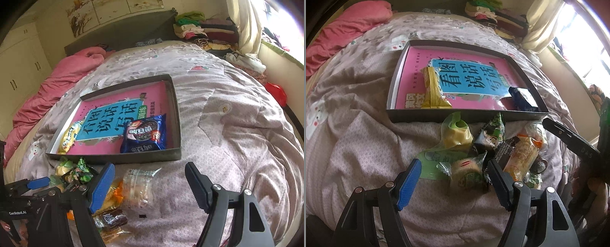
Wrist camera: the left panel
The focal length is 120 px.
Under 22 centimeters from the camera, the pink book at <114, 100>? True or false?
false
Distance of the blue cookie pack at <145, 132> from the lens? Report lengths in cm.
The camera is 17.0 centimeters from the blue cookie pack at <145, 132>.
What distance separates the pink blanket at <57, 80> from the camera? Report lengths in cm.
Around 52.7 centimeters.
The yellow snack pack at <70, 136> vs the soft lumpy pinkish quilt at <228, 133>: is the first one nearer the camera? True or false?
false
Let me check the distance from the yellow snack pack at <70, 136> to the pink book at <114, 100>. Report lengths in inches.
About 6.0 inches apart.
